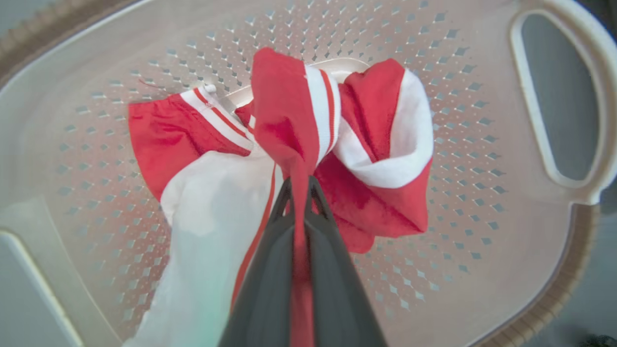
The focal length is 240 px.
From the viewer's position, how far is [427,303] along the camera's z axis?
0.553 ft

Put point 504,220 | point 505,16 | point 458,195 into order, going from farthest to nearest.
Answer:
point 458,195 → point 504,220 → point 505,16

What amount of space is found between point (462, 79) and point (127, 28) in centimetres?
18.2

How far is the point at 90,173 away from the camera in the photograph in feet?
0.543

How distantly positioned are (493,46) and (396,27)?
0.186 ft

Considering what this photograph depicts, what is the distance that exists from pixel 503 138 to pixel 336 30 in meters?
0.126

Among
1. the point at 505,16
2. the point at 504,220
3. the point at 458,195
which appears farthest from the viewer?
the point at 458,195

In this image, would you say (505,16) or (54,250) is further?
(54,250)

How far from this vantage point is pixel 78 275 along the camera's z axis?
14.4cm

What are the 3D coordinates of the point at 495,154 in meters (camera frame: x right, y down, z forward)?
(0.118, -0.012, 0.149)

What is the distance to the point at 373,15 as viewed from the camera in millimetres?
147

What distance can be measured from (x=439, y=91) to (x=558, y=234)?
10.8 centimetres

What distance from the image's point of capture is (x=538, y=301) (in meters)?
0.129

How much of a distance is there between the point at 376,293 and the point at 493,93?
0.162 meters

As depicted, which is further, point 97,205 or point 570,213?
point 97,205

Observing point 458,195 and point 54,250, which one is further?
point 458,195

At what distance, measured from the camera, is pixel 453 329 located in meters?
0.145

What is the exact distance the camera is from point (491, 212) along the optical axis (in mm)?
162

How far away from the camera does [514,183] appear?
0.471 ft

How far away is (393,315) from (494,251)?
82 mm

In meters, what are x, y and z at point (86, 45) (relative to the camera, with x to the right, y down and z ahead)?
(-0.099, -0.057, 0.100)

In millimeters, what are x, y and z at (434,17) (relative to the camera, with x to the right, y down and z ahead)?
(72, -90, 133)

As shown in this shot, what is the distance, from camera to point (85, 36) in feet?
0.313
